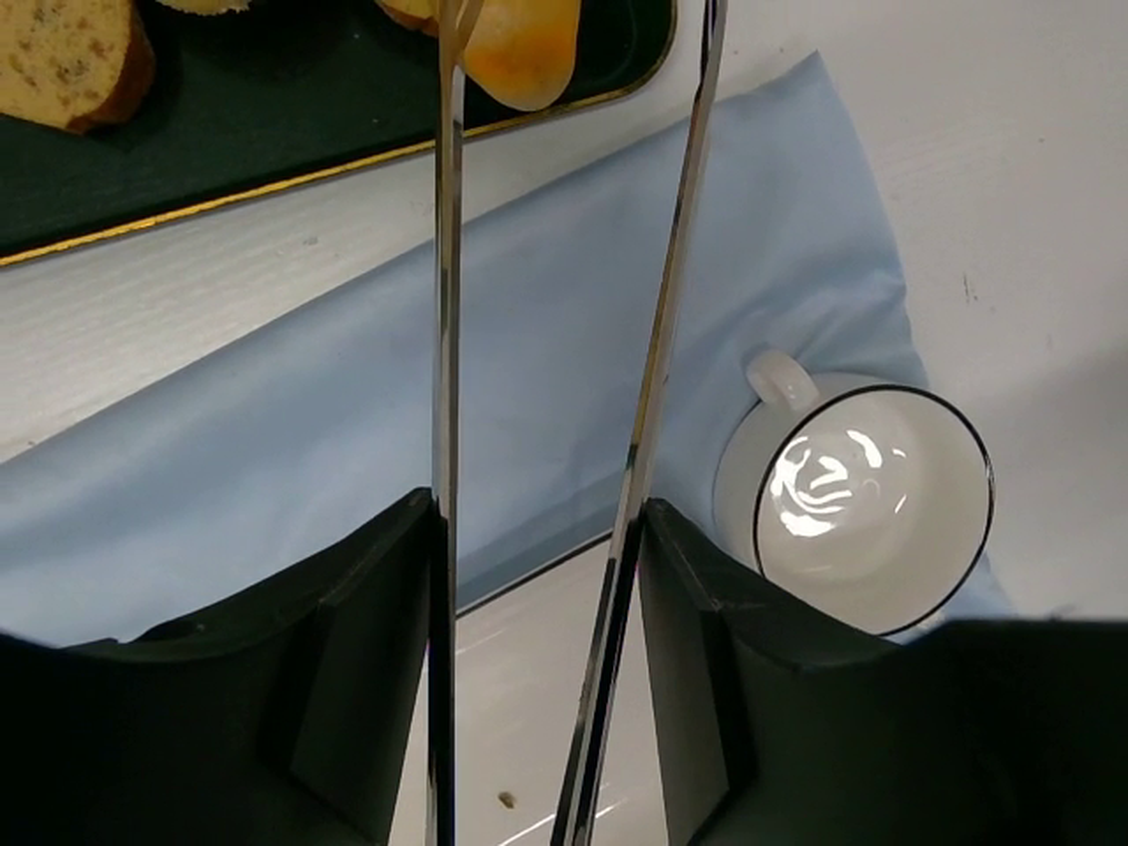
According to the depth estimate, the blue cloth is 10.8 inches from the camera.
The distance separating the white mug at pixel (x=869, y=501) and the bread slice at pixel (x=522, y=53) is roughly 9.3 inches.
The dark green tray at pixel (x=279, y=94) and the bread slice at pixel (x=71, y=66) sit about 2.5 inches from each other.
